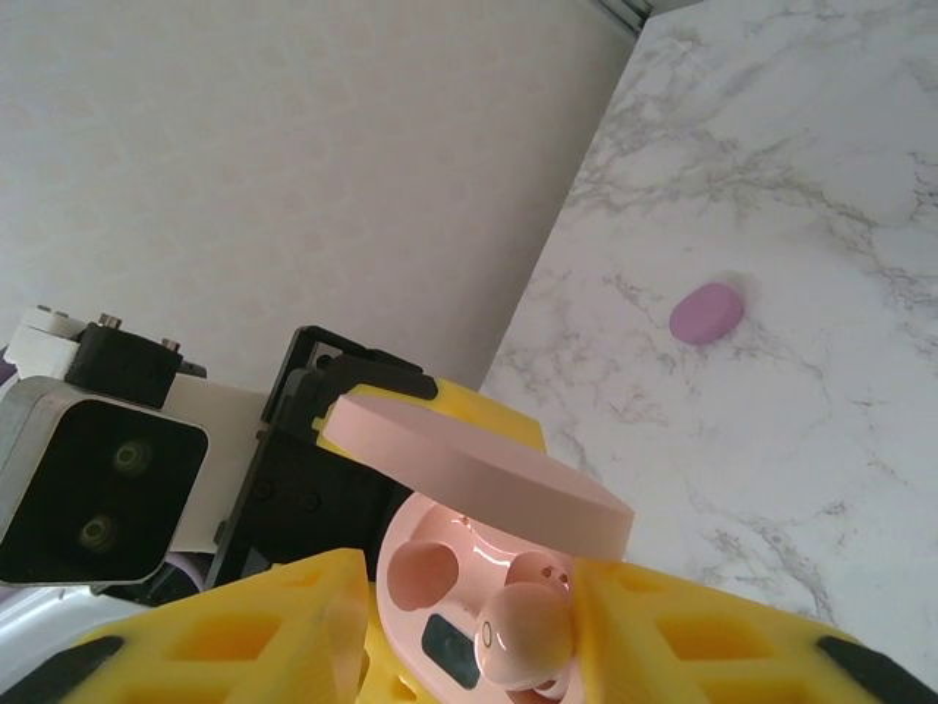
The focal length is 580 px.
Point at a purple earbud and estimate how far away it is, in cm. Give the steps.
Location: (707, 311)
Opposite edges: (674, 336), (739, 293)
Size in the image = sqrt((739 - 674)**2 + (336 - 293)**2) = 78 px
Actual size ~ 6.1 cm
Distance = focal length * actual size / size in the image = 580 * 6.1 / 78 = 45.4 cm
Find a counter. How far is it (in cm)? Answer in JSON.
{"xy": [821, 220], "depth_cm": 43.7}
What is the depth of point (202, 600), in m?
0.071
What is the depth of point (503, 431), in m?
0.140
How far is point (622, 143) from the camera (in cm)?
68.5
